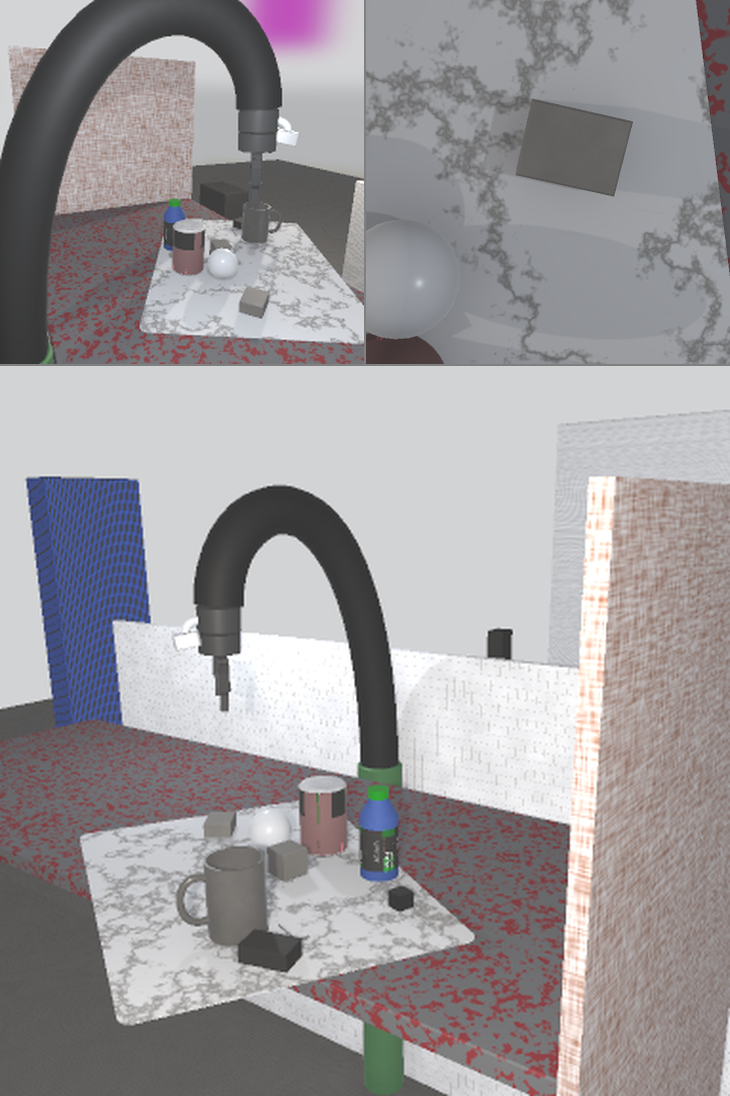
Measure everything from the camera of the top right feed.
<question>How far does the camera sit from the block at pixel column 573, row 148? No need to be exact. Reply in plain English.</question>
<answer>The camera is separated from the block at pixel column 573, row 148 by 29cm.</answer>
<question>need distance point column 386, row 360 to the block at pixel column 573, row 148
No need to be exact. Reply in plain English.</question>
<answer>The real-world distance between point column 386, row 360 and the block at pixel column 573, row 148 is approximately 16cm.</answer>
<question>what depth is the ball at pixel column 399, row 279 at
No need to be exact. Reply in plain English.</question>
<answer>Looking through the camera, the ball at pixel column 399, row 279 is about 26cm away.</answer>
<question>What's the camera depth reading for point column 382, row 203? No need to be exact. Reply in plain English.</question>
<answer>Point column 382, row 203 has a depth from the camera of 32cm.</answer>
<question>How long would a straight line from point column 469, row 116 to the ball at pixel column 399, row 279 be? No need to be exact. Reply in plain English.</question>
<answer>Measured point to point, point column 469, row 116 and the ball at pixel column 399, row 279 are 11cm apart.</answer>
